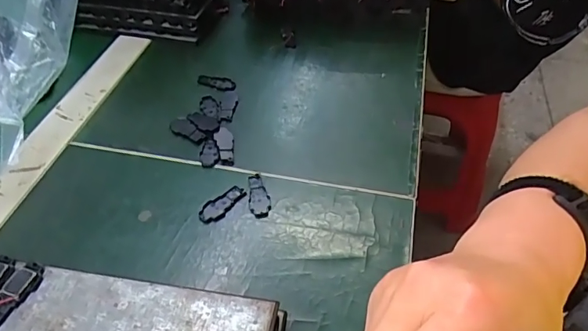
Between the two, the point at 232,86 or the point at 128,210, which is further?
the point at 232,86

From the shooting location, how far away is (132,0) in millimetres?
495

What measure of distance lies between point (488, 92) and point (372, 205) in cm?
66.2

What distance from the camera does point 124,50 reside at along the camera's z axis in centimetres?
49.2

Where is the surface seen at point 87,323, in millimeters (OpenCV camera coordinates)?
(-107, 81, 231)

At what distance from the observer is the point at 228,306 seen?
9.21 inches

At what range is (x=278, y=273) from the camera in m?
0.298

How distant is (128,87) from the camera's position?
17.87 inches

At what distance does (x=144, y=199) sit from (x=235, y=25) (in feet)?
0.897

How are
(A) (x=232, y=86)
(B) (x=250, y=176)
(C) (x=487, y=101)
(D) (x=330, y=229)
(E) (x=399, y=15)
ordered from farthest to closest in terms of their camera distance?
1. (C) (x=487, y=101)
2. (E) (x=399, y=15)
3. (A) (x=232, y=86)
4. (B) (x=250, y=176)
5. (D) (x=330, y=229)

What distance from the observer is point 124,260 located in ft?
1.022

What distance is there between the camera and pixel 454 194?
1120 millimetres

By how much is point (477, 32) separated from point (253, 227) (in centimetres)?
55.8

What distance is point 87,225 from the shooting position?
332 mm

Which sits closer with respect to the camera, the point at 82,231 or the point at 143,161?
the point at 82,231

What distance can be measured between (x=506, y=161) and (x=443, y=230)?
37.0 centimetres

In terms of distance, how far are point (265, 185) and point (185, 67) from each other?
0.648ft

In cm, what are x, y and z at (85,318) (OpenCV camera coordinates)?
(-10.9, 7.9, 23.3)

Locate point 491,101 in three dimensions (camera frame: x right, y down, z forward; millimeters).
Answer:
(401, -130, 910)

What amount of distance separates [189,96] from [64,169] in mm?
130

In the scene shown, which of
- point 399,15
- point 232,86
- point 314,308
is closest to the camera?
point 314,308

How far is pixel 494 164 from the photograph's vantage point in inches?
53.95
